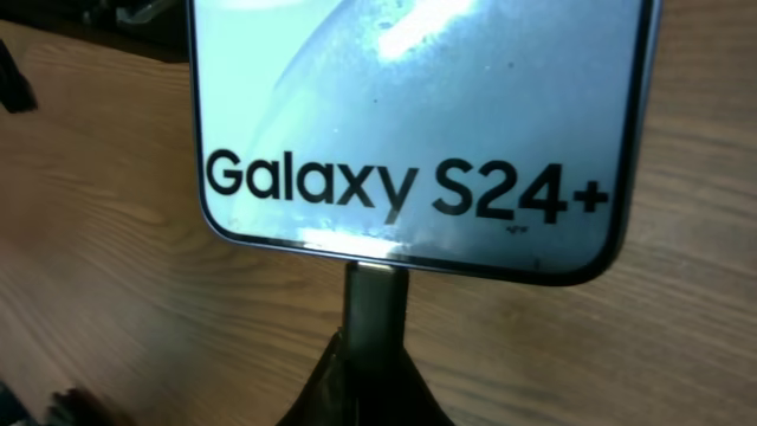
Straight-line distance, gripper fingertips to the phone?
Roughly 0.060 metres.
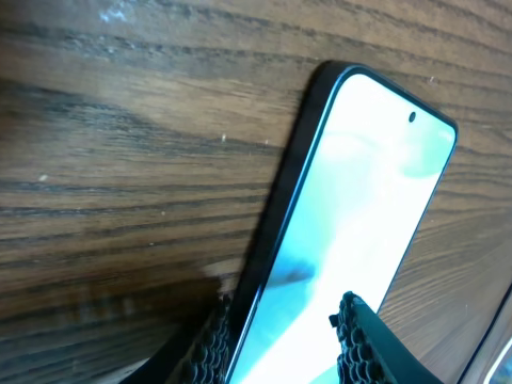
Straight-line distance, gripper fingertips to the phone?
Roughly 0.056 metres.
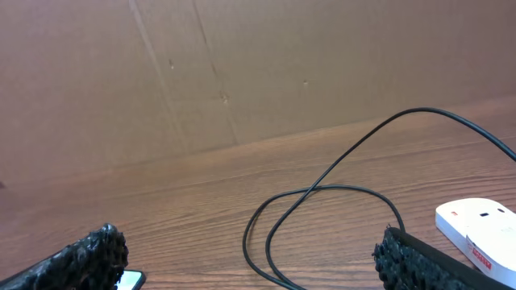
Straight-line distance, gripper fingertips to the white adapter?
Roughly 0.279 metres.
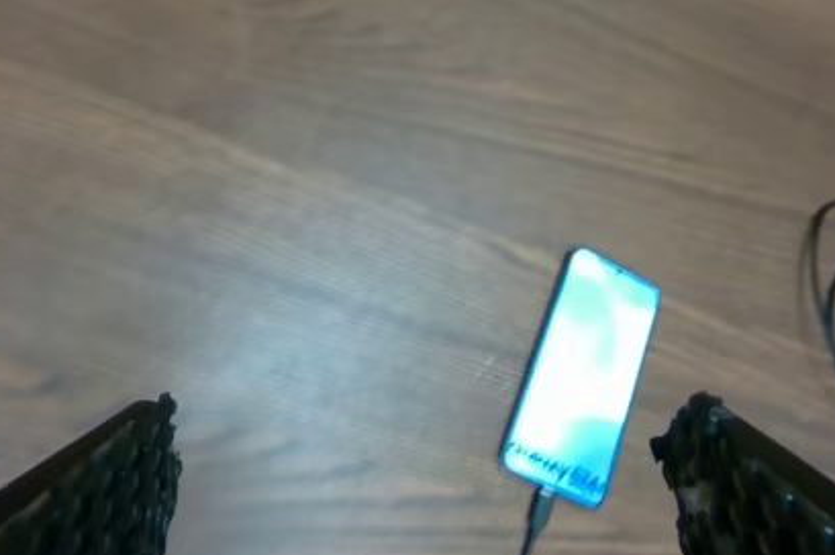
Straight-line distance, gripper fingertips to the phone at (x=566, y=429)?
Roughly 0.366 metres.
